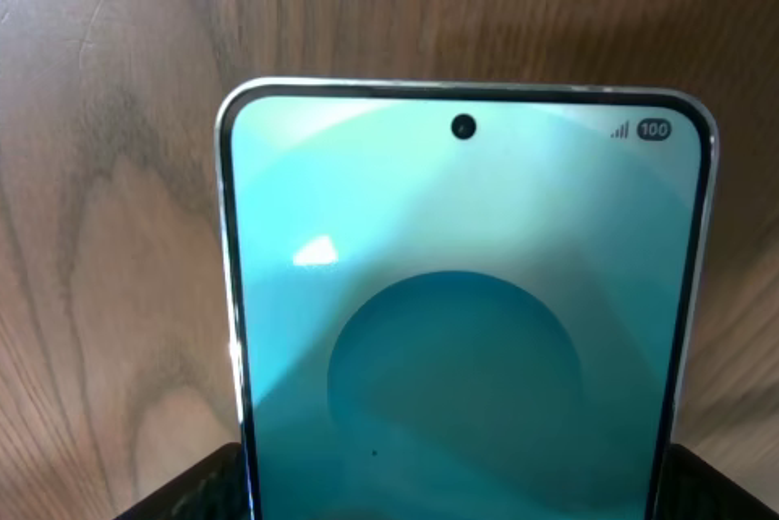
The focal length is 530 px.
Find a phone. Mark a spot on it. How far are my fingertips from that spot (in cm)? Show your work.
Where the fingertips would meet: at (441, 479), depth ≈ 9.5 cm
Phone: at (465, 217), depth ≈ 7.5 cm
Ahead = object depth - fingertip depth = 7.5 - 9.5 = -2.0 cm
Right of the fingertips ≈ 0.4 cm
Down from the fingertips ≈ -4.4 cm
Total distance = sqrt(ahead^2 + right^2 + down^2) = sqrt((-2.0)^2 + 0.4^2 + (-4.4)^2) = 4.8 cm
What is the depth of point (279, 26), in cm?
13.8
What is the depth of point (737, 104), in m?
0.158
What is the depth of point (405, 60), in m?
0.146
